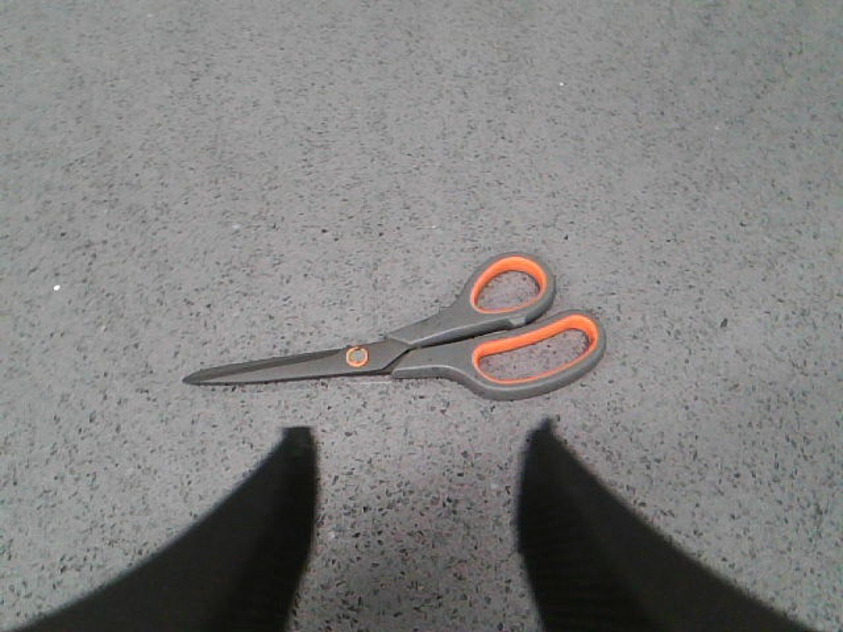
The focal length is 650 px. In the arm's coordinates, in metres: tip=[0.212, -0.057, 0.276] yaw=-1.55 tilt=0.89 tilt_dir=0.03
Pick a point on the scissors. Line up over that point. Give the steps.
Scissors: at (445, 345)
Spot straight below the gripper: (406, 589)
Offset right in the image ≈ 0.015 m
Offset up in the image ≈ 0.106 m
Image right, in the arm's axes = (cos(yaw), sin(yaw)) = (cos(-1.55), sin(-1.55)) = (0.021, -1.000)
Image up, in the arm's axes = (-sin(yaw), cos(yaw)) = (1.000, 0.021)
Move = offset right × image right + offset up × image up = 0.015 × (0.021, -1.000) + 0.106 × (1.000, 0.021) = (0.106, -0.013) m
New position = tip + move = (0.212, -0.057) + (0.106, -0.013) = (0.318, -0.070) m
Distance to move = √(0.106² + (-0.013)²) = 0.107 m
Lined up already (within 0.02 m)? 0.107 ≥ 0.02, so no
